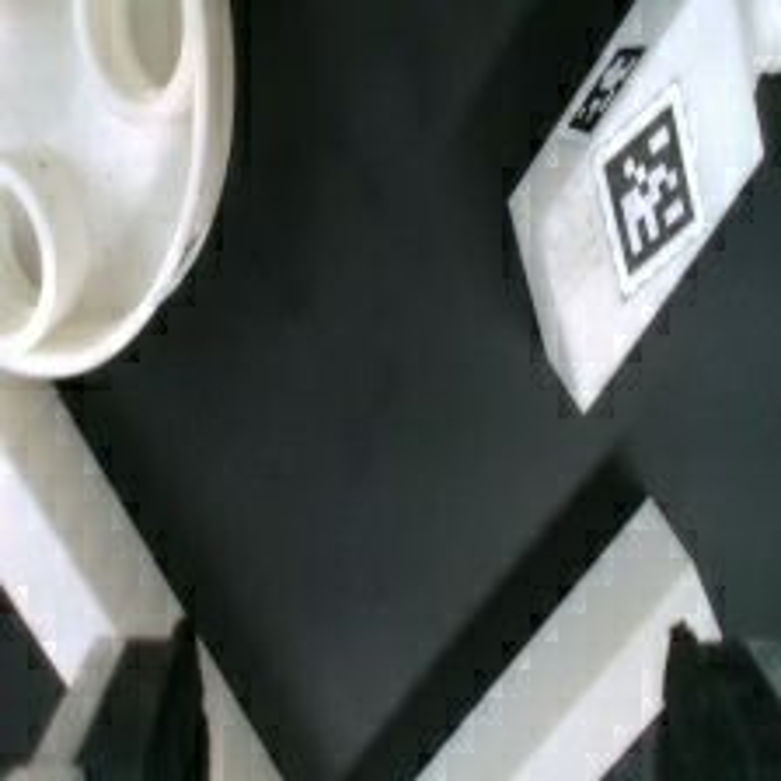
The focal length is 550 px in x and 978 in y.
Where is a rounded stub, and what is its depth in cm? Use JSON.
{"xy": [141, 54], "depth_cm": 16.6}
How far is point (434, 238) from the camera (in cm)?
18.7
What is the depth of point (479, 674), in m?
0.217
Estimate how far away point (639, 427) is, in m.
0.203
